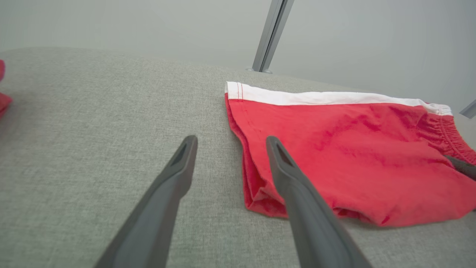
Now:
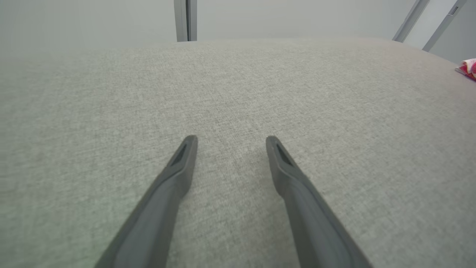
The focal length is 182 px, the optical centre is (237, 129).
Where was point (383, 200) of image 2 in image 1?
[411, 243]
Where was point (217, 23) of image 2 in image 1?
[291, 59]
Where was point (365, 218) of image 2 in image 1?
[396, 249]
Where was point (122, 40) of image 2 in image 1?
[212, 55]
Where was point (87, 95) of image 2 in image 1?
[221, 108]
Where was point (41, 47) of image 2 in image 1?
[153, 45]
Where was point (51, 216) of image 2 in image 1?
[216, 179]
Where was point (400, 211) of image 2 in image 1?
[421, 254]
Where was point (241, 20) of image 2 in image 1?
[312, 61]
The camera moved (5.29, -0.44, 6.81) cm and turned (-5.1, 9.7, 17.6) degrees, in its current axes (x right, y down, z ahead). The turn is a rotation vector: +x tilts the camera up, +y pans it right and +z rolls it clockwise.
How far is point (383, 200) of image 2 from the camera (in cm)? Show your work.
Same point in image 1: (411, 243)
Lens distortion: too large to triangulate
Depth by eye ≈ 10.0 cm
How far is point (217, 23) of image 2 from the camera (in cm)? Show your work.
Same point in image 1: (291, 59)
Lens distortion: small
Corrected for the turn = (291, 59) rotated by (5.1, -9.7, -17.6) degrees = (235, 33)
Parallax in x = 235 - 217 = 18 px
Pixels from centre = 235 - 237 = -2 px
Depth = (focal length * move right - pixels from centre * move ahead) / parallax = (182 * 5.29 - (-2) * 6.81) / 18 = (962.78 - (-13.62)) / 18 = 976.4 / 18 = 54.2 cm
